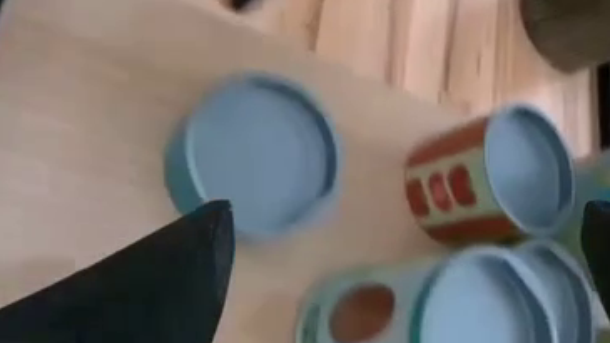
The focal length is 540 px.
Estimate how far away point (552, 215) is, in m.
0.259
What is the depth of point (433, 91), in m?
0.520
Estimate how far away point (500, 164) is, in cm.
24.5
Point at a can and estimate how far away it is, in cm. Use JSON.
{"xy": [427, 338], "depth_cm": 16.9}
